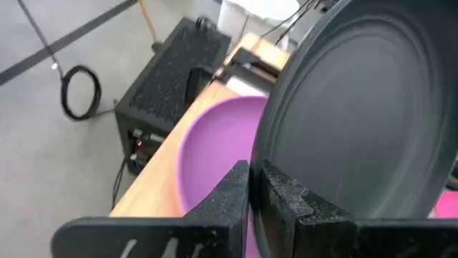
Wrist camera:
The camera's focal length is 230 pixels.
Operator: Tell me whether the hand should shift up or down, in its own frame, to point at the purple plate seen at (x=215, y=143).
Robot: Down.
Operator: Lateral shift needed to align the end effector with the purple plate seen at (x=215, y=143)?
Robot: Left by 1.1 inches.
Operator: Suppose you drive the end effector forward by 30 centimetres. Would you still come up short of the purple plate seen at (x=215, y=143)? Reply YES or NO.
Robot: NO.
